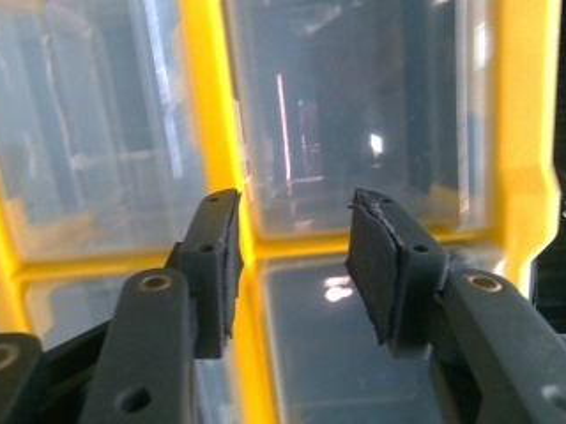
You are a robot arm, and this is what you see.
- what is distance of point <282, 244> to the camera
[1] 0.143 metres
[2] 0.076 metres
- [1] 0.143 metres
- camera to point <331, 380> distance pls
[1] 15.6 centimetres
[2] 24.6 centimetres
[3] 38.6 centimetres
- [1] 15.6 centimetres
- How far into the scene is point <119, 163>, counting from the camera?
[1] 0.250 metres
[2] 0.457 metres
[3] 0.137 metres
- [3] 0.137 metres
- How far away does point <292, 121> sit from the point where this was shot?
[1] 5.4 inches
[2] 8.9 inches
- [1] 5.4 inches
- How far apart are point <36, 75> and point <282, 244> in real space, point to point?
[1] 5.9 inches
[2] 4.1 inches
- [2] 4.1 inches
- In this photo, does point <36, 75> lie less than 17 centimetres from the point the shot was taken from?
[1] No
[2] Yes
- [2] Yes
